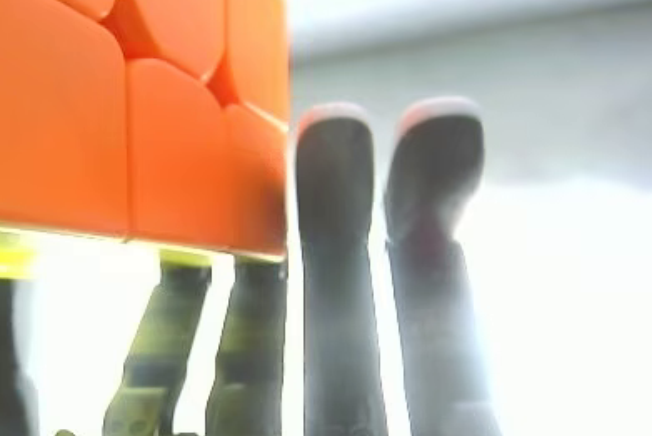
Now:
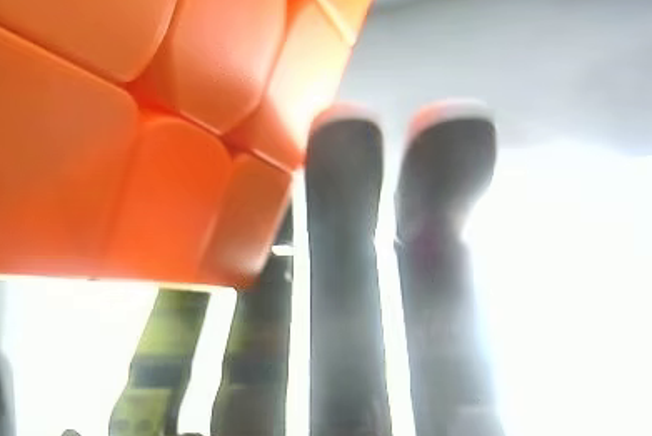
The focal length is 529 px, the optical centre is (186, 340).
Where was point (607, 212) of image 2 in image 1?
[630, 243]
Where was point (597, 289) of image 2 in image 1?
[620, 319]
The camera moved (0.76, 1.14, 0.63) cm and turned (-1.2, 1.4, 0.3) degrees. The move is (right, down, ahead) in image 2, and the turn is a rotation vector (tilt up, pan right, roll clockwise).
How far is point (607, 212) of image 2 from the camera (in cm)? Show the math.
Same point in image 1: (630, 243)
Lens distortion: too large to triangulate
Depth by eye ≈ 34.0 cm
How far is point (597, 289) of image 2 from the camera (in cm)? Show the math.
Same point in image 1: (620, 319)
Lens distortion: too large to triangulate
Depth by eye ≈ 34.5 cm
